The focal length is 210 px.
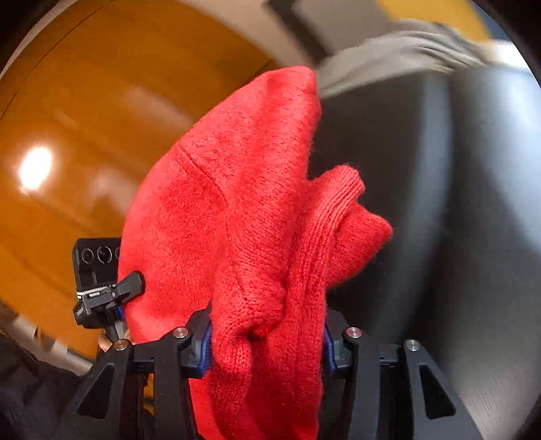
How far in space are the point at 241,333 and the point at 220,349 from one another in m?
0.013

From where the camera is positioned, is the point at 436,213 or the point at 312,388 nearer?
the point at 312,388

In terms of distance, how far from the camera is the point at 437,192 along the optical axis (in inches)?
6.26

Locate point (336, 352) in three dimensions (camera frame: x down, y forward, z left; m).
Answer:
(0.049, 0.074, -0.030)

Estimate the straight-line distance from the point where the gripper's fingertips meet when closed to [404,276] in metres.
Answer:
0.128

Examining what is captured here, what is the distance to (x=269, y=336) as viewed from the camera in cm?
9.7

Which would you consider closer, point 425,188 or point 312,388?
point 312,388

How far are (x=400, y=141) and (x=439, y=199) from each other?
11.5 centimetres

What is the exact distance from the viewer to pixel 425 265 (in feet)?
0.475

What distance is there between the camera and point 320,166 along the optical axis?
341mm

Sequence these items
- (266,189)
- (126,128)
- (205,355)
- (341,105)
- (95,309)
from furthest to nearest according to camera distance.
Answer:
1. (126,128)
2. (341,105)
3. (95,309)
4. (266,189)
5. (205,355)

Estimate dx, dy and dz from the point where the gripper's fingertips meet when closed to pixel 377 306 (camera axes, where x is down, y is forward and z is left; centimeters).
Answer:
(2.8, 3.5, -10.2)

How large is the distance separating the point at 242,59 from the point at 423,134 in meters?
1.363

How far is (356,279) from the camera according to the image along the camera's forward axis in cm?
19.5

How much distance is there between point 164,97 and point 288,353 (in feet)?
4.066

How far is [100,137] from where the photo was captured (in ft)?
2.367

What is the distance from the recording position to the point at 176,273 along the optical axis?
0.155m

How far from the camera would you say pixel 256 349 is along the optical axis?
0.098 meters

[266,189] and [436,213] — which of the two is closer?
[266,189]

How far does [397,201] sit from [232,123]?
0.611 feet

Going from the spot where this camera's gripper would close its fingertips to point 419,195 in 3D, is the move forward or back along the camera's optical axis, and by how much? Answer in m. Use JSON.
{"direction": "forward", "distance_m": 0.046}

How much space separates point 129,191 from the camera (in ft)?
2.850

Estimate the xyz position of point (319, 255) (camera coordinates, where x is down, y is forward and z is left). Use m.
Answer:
(0.010, 0.100, -0.026)

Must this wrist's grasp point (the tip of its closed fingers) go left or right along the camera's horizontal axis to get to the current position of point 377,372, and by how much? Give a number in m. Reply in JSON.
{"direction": "right", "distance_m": 0.038}

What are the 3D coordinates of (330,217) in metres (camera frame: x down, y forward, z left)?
(-0.009, 0.103, -0.033)

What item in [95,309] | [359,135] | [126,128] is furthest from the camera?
[126,128]

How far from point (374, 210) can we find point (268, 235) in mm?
172
